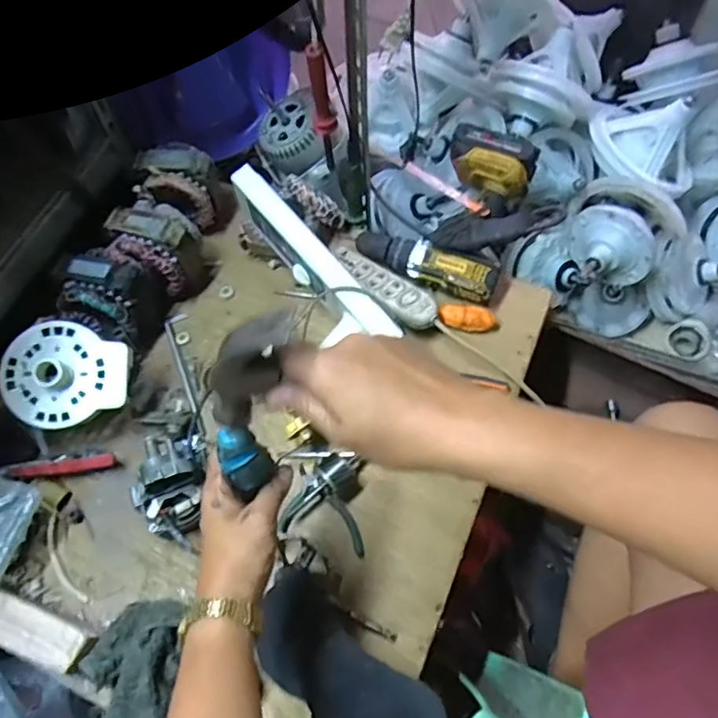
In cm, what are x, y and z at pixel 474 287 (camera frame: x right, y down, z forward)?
(14.7, -9.2, 71.1)

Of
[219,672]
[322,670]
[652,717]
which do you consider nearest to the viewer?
[219,672]

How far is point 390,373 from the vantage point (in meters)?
0.307

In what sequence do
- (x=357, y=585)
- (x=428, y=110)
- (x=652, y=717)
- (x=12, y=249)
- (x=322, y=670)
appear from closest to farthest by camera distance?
(x=652, y=717)
(x=322, y=670)
(x=357, y=585)
(x=12, y=249)
(x=428, y=110)

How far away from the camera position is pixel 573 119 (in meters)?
0.779

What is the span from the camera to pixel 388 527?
0.609 metres

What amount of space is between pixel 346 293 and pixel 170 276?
24.3 centimetres

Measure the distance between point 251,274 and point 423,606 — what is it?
480mm

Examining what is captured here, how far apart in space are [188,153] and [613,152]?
580 millimetres

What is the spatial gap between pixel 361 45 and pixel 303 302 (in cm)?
31.3

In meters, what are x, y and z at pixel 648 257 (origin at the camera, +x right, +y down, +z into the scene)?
(0.396, -0.139, 0.764)

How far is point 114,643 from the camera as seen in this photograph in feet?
1.811

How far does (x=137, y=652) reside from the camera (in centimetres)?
53.1

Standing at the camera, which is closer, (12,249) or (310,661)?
(310,661)

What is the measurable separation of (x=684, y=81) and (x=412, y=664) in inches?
32.37

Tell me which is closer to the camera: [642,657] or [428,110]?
[642,657]

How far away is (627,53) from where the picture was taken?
83.2cm

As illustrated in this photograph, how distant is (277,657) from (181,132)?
75.2cm

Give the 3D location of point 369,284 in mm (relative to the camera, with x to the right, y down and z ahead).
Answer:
(14, -97, 727)

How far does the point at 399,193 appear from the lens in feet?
2.953

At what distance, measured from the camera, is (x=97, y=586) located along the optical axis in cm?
59.1

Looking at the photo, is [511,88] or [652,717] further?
[511,88]

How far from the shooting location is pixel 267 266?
2.576ft
